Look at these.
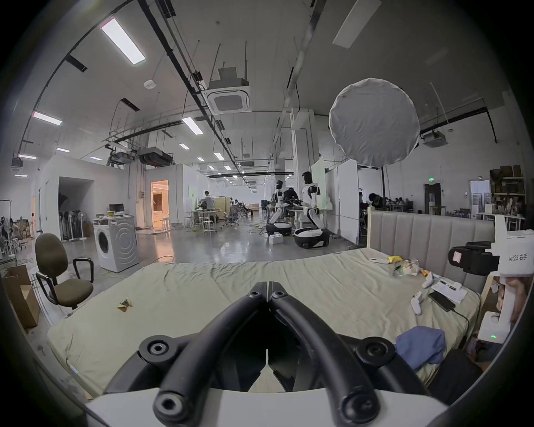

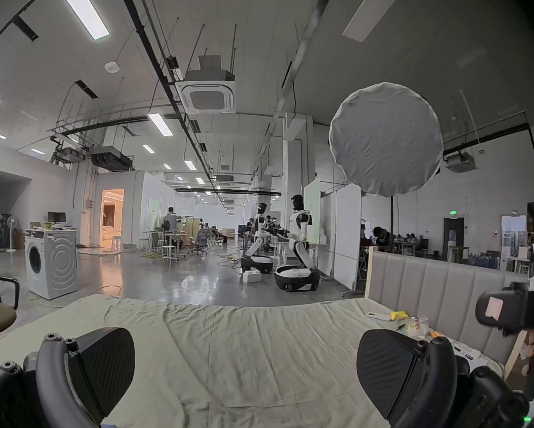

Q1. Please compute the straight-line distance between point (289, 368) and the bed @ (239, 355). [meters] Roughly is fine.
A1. 0.2 metres

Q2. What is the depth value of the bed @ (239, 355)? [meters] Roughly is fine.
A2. 0.6 metres

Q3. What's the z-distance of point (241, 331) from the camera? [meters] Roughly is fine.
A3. 0.8 metres

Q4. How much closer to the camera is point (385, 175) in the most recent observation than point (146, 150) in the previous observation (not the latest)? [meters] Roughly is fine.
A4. 3.7 metres

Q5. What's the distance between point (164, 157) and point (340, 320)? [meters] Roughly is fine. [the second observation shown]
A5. 8.5 metres

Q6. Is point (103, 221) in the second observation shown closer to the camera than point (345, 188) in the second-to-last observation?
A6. nope

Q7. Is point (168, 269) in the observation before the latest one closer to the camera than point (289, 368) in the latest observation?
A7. nope

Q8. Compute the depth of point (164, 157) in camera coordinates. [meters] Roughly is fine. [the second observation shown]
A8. 7.4 metres

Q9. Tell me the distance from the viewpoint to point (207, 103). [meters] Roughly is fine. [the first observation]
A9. 2.9 metres

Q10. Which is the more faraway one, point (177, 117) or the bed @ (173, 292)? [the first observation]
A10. point (177, 117)

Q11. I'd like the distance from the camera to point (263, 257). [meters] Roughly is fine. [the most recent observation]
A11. 4.3 metres

